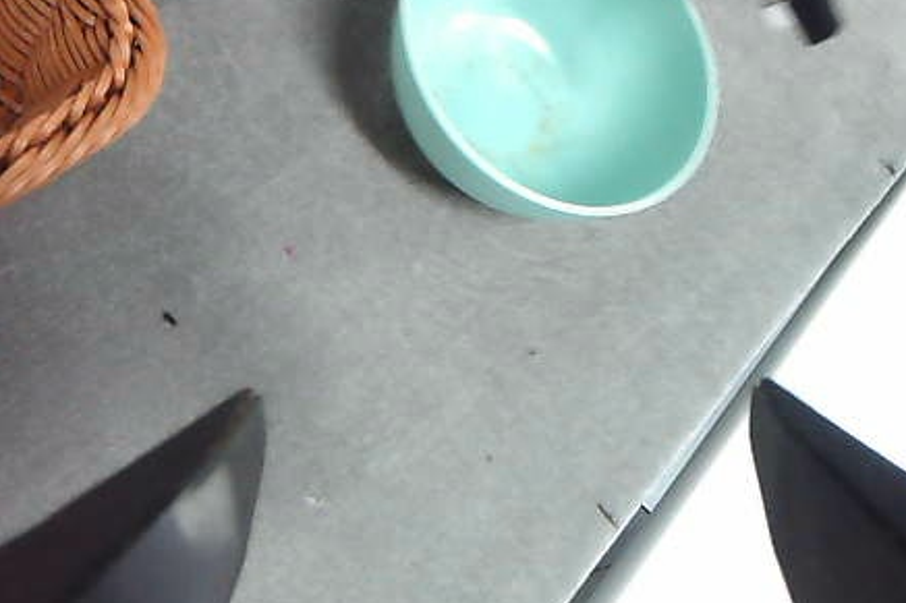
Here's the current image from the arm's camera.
### What's the along-axis gap between the gripper tips and the wicker basket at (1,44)? No need to be exact. Tell me briefly.
The wicker basket: 0.19 m.

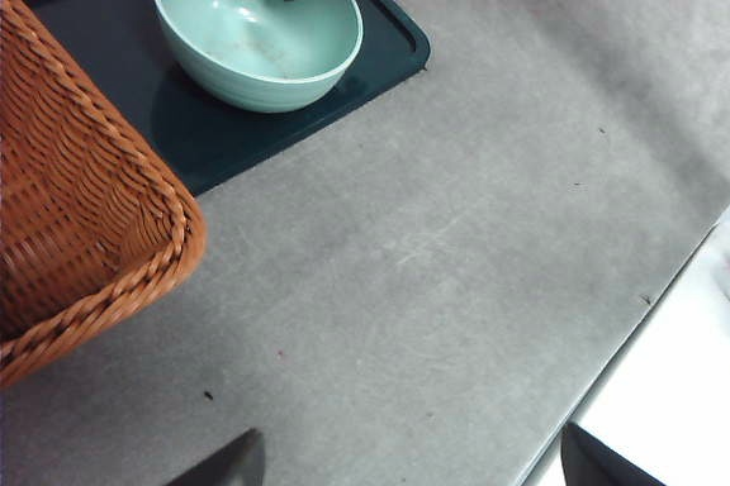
### What's the along-axis gap between the gripper tips and the wicker basket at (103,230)? No need to be exact. Tell me briefly.
The wicker basket: 0.19 m.

